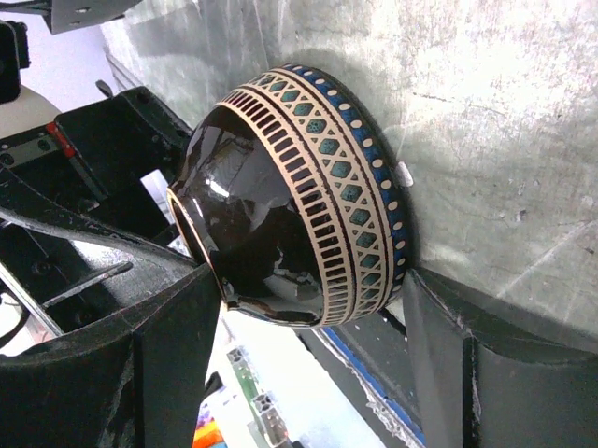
The range from the camera to the point at (537, 309) is 10.3 centimetres.
The point at (476, 263) lies at roughly 11.7 centimetres from the camera.
Relative to the camera, the point at (215, 114) sits at a depth of 14.7 centimetres.
